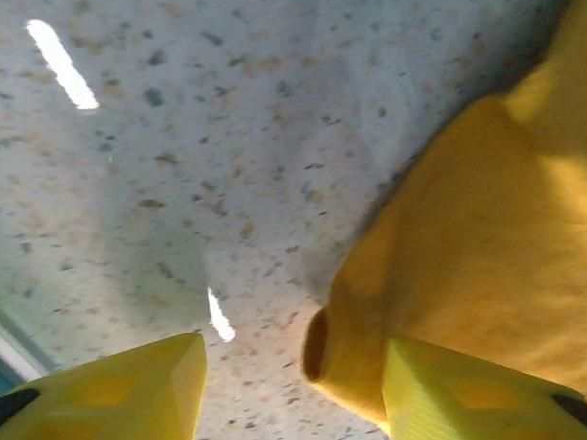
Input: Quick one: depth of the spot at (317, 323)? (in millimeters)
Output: 102 mm.
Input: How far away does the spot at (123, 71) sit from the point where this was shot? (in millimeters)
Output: 69 mm.
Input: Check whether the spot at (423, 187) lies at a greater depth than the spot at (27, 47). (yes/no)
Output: Yes.
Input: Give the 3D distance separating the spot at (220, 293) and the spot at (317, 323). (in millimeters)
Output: 28 mm.
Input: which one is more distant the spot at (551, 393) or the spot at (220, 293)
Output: The spot at (220, 293).
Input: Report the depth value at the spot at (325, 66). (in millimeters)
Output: 73 mm.
